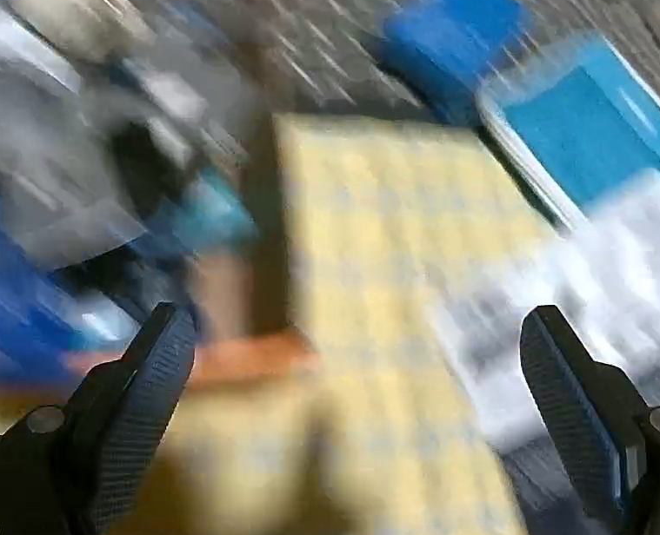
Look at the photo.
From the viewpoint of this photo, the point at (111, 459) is 7.9 cm away.
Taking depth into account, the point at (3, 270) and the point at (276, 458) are 14.3 cm apart.
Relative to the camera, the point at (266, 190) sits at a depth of 21.4 cm.
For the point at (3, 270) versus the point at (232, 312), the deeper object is the point at (232, 312).
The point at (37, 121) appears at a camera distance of 17.1 cm.
